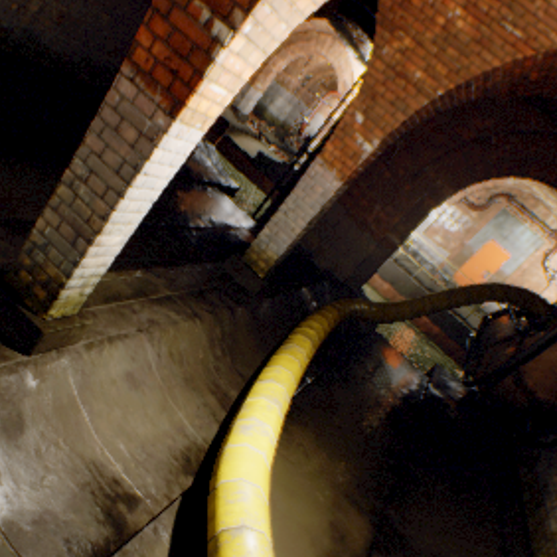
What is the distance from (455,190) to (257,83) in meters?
18.2

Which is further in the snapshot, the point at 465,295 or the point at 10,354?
the point at 465,295

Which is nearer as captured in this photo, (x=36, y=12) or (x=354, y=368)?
(x=36, y=12)

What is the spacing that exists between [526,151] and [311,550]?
917 cm

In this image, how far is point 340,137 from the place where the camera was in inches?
337

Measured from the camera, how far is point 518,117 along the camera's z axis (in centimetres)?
1266

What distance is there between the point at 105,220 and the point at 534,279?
2527 cm

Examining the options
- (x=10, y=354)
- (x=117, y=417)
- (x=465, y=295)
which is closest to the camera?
(x=10, y=354)

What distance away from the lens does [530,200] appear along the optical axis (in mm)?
26838

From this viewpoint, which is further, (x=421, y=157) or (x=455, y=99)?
(x=421, y=157)

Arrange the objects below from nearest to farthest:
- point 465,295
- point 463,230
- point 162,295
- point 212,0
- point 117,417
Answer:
1. point 212,0
2. point 117,417
3. point 162,295
4. point 465,295
5. point 463,230

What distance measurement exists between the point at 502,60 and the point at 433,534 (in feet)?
16.7

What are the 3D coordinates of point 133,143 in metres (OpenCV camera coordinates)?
(-0.89, -0.78, 3.89)

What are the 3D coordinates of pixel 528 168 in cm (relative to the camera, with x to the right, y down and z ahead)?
(424, -174, 1266)

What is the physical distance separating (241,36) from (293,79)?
3158 cm

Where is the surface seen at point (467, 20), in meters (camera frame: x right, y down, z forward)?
(1.81, -2.50, 7.51)

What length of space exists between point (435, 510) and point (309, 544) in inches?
114

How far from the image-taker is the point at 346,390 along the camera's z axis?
33.0 feet

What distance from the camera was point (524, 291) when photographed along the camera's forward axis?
14568mm

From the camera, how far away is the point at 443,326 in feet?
83.7

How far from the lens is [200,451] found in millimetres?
5328

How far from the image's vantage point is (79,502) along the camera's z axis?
3.76 m

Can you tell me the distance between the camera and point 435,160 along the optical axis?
508 inches
